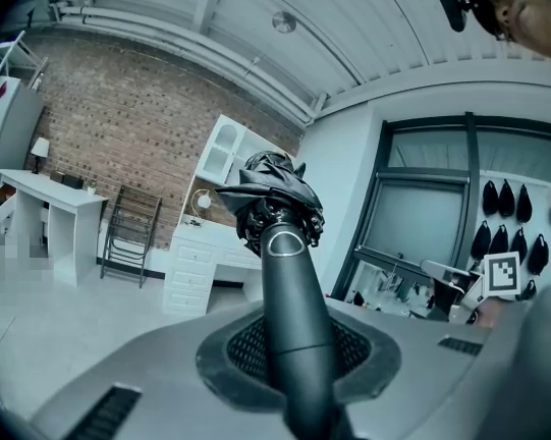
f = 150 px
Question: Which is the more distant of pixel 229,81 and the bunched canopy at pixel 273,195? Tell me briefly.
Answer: My answer is pixel 229,81.

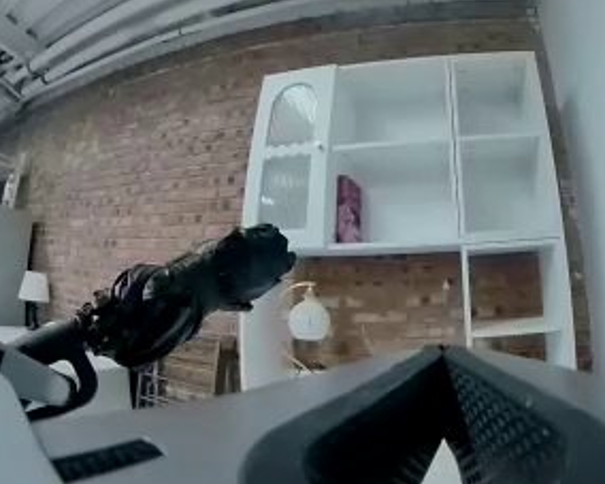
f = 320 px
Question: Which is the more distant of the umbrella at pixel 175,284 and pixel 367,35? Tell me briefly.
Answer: My answer is pixel 367,35.

